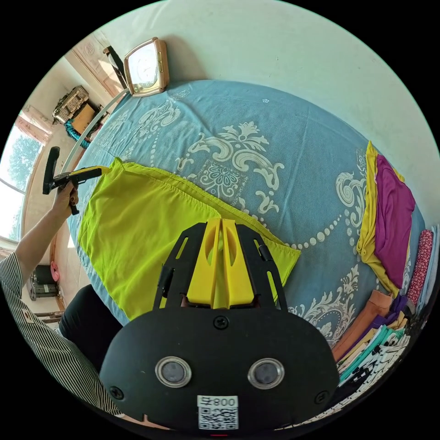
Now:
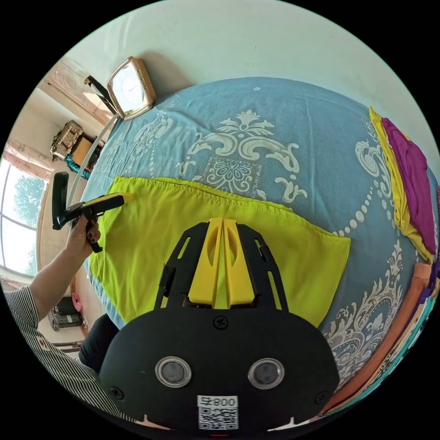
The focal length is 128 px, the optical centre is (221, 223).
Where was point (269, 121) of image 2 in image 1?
[266, 137]
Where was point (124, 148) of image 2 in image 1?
[128, 127]
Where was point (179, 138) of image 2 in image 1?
[183, 132]
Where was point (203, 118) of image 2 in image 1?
[208, 118]
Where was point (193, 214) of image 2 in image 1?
[184, 207]
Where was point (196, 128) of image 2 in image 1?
[200, 127]
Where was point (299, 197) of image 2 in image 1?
[271, 210]
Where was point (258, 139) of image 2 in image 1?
[251, 152]
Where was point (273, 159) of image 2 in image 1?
[259, 174]
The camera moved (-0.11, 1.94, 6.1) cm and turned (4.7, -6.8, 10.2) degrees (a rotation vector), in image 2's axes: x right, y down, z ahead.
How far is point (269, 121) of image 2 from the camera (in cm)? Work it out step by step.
Match in image 1: (266, 137)
Lens distortion: too large to triangulate
Depth ≈ 26.7 cm
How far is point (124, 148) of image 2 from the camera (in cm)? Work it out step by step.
Match in image 1: (128, 127)
Lens distortion: too large to triangulate
Depth ≈ 51.5 cm
